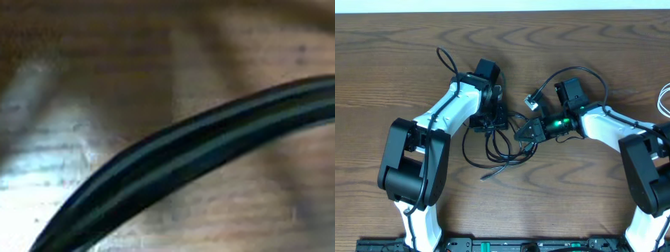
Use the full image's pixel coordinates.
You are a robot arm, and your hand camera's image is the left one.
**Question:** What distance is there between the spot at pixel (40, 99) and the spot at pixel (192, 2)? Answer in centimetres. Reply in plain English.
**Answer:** A straight line from the spot at pixel (40, 99) to the spot at pixel (192, 2) would be 3.1 cm long.

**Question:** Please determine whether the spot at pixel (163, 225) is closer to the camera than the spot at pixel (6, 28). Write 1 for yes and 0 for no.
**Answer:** 0

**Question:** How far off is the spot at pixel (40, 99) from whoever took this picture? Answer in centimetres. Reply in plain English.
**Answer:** The spot at pixel (40, 99) appears at a camera distance of 9.2 cm.

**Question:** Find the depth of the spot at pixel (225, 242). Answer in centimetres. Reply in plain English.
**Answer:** The depth of the spot at pixel (225, 242) is 12.5 cm.

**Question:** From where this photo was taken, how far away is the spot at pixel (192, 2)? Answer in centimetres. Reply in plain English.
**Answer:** The camera is separated from the spot at pixel (192, 2) by 9.7 cm.

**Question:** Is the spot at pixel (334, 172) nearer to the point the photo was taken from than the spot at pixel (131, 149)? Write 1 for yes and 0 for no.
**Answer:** 0

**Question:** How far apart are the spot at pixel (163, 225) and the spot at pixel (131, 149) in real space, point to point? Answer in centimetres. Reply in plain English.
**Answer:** The direct distance between the spot at pixel (163, 225) and the spot at pixel (131, 149) works out to 2.5 cm.

